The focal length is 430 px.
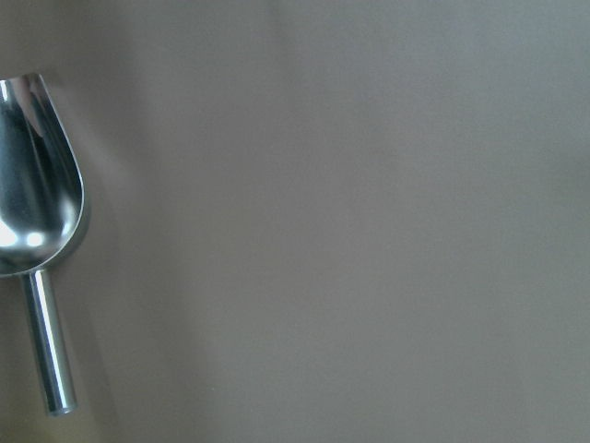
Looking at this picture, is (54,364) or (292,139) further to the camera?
(292,139)

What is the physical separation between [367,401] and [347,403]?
0.053 feet

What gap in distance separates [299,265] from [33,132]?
0.21 metres

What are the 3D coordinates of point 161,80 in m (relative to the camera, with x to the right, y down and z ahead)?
(-0.100, -0.104, 0.318)

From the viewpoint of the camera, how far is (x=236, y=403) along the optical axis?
0.33 metres

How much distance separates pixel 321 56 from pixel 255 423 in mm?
286

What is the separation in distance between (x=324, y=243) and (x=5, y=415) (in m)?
0.28

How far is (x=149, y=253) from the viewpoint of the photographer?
0.32m

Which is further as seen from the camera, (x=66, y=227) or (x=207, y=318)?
(x=207, y=318)

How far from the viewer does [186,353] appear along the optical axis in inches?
12.93

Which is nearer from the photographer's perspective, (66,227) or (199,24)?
(66,227)

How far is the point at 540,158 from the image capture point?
329 mm

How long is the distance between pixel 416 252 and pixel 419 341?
0.07 metres

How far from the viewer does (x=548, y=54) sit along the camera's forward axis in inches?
12.83

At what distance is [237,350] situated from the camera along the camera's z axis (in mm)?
330

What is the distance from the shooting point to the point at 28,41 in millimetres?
314

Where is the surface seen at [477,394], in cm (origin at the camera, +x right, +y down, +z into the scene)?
(14.3, 13.8, 33.7)

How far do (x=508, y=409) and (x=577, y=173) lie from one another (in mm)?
194

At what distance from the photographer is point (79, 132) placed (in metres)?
0.32

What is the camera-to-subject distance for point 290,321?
0.33m

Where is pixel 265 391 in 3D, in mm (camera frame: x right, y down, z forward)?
(-24, 133, 332)
